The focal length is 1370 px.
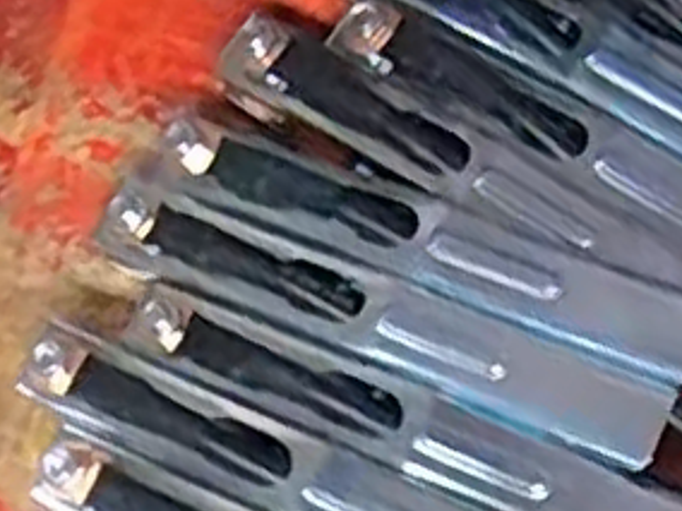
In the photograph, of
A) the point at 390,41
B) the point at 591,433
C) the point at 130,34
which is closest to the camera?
the point at 591,433

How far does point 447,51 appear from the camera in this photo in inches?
15.19

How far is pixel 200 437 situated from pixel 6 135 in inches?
5.27

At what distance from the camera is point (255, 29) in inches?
15.57

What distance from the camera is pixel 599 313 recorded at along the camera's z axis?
35.0 cm

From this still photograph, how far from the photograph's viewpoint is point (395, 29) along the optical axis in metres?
0.40

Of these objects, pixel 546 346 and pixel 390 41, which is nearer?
pixel 546 346

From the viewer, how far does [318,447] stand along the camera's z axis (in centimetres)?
36.4

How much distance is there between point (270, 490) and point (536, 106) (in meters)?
0.13

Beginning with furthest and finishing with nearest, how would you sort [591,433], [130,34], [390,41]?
[130,34] → [390,41] → [591,433]

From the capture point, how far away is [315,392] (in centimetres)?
36.9

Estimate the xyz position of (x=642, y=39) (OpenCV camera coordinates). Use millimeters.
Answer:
(85, -62, 399)

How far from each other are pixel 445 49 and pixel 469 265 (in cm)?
6.5

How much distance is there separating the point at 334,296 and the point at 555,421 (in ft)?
0.22

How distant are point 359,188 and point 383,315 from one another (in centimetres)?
3.7

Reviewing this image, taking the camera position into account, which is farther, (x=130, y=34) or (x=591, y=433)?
(x=130, y=34)

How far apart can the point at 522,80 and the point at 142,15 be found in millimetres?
134

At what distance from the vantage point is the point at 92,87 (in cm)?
43.8

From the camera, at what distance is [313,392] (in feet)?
1.21

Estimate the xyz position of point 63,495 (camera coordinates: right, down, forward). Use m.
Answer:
(-0.075, 0.065, 0.366)

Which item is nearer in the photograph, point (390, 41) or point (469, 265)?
point (469, 265)

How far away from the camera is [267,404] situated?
1.208 ft

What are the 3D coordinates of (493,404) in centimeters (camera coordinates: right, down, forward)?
(3.9, 3.8, 35.6)
